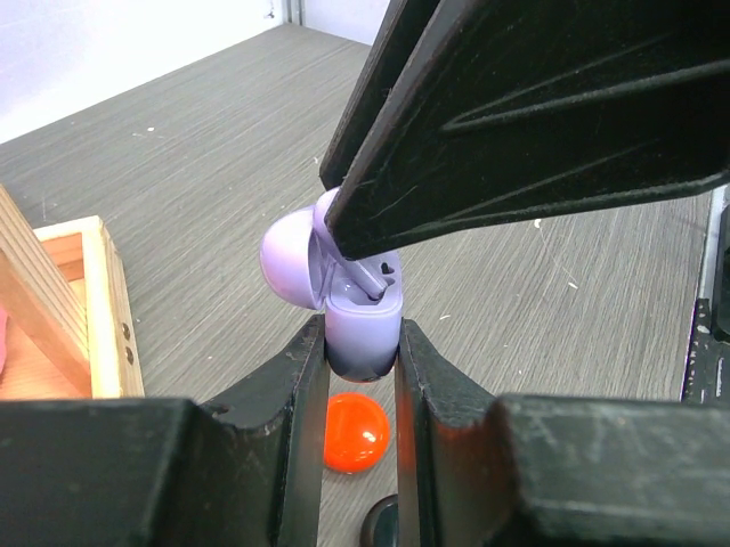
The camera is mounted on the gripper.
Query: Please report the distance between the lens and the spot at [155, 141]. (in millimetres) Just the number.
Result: 515
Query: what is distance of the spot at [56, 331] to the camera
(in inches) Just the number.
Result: 9.2
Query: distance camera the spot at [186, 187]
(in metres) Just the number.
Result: 0.460
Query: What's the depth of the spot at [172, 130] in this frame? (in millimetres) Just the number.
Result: 534
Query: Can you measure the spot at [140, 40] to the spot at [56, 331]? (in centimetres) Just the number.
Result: 54.5
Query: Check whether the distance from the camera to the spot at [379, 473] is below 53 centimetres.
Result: yes
